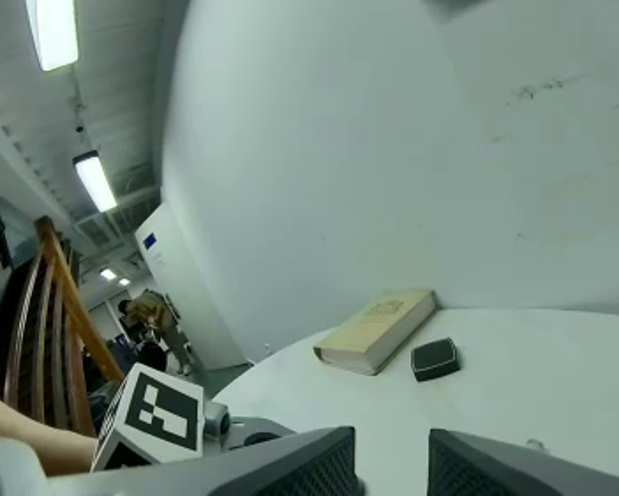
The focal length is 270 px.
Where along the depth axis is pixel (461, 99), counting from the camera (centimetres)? Estimated at 33.4 centimetres.
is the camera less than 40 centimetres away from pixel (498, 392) yes
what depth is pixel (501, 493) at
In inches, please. About 1.5 inches.
